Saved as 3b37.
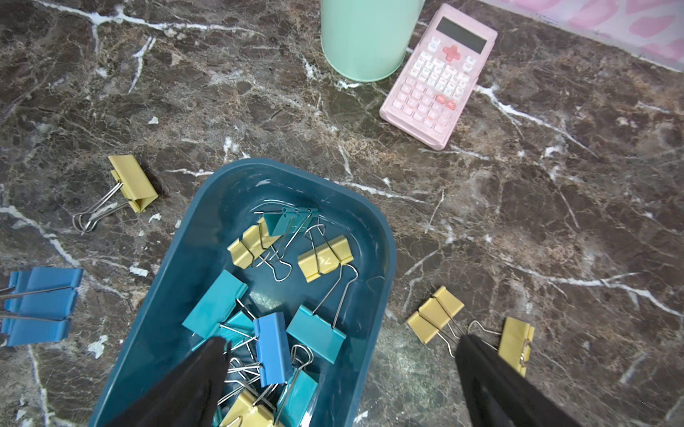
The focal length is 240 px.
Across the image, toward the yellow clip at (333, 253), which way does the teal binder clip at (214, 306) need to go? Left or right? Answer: right
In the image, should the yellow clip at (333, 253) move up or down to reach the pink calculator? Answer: up
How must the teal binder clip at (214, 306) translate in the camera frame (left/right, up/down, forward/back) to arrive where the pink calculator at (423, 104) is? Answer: 8.0 inches to the right / 7.4 inches up / 2.3 inches forward
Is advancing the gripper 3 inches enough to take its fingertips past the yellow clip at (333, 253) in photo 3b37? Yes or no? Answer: no
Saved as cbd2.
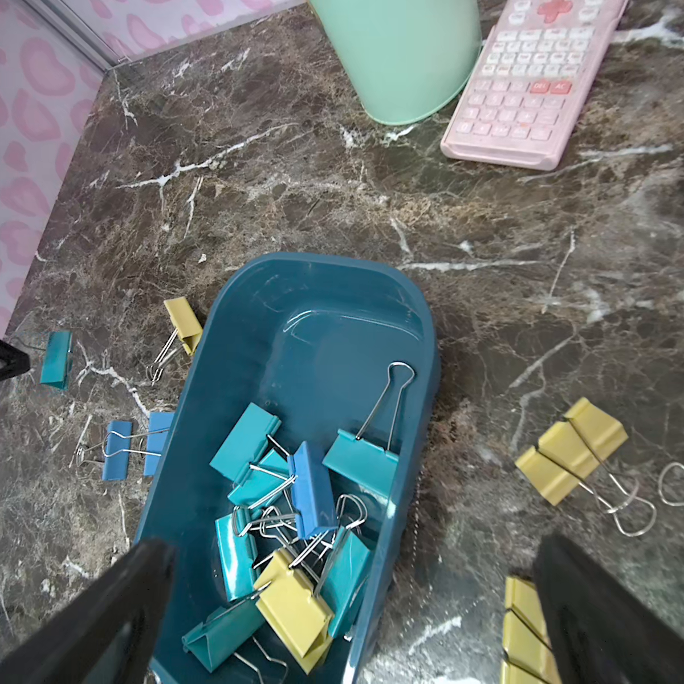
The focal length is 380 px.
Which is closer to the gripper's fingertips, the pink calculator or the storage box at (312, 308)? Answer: the storage box
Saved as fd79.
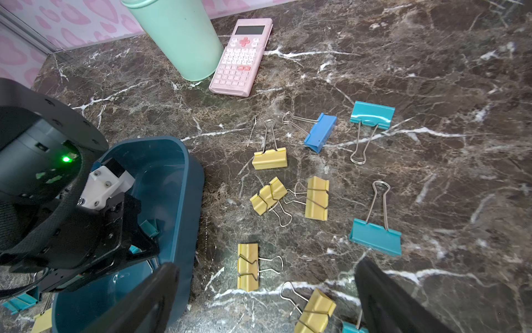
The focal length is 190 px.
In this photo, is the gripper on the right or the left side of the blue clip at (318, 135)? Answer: left
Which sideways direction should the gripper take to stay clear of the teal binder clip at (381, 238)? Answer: left
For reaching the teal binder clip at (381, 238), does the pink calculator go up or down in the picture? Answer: down
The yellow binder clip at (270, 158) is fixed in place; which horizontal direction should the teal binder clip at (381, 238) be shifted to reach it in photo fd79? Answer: left
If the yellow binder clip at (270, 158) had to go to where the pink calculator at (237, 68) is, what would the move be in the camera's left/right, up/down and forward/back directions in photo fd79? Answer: 2.3 inches to the left / 6.2 inches up / 2.7 inches forward
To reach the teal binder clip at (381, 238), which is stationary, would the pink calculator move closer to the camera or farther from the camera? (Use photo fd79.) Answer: closer
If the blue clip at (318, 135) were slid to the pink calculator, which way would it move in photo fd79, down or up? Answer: up
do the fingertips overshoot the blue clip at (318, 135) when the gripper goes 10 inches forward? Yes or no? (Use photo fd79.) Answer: yes
